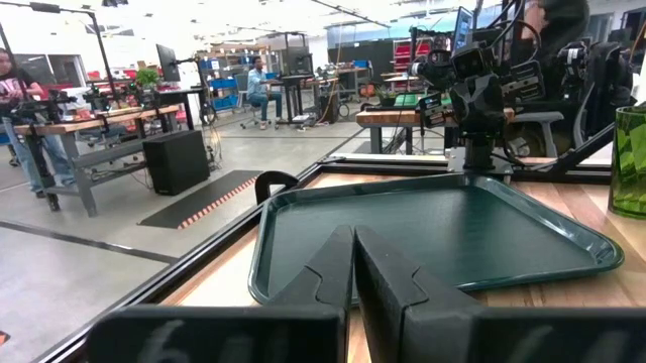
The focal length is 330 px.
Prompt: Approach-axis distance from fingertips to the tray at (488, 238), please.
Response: 31.8 centimetres.

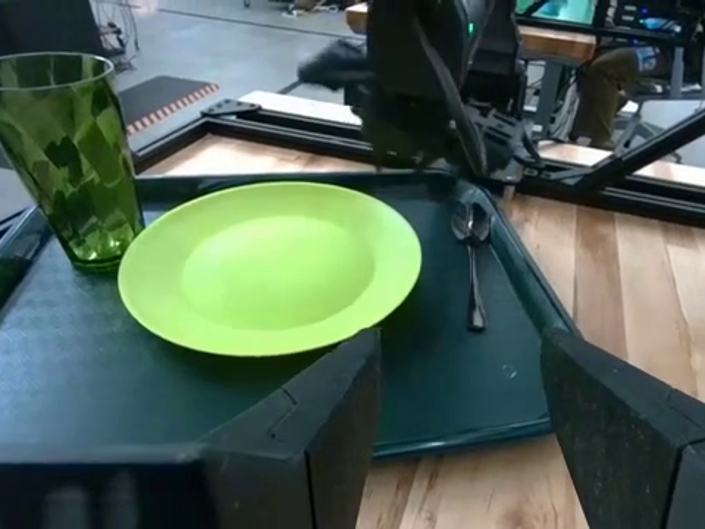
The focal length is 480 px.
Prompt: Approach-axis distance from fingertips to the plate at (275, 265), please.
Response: 30.0 centimetres.

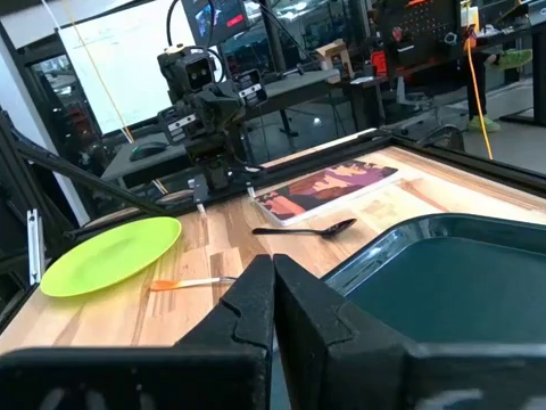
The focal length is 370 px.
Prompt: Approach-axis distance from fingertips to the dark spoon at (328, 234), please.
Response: 36.5 centimetres.

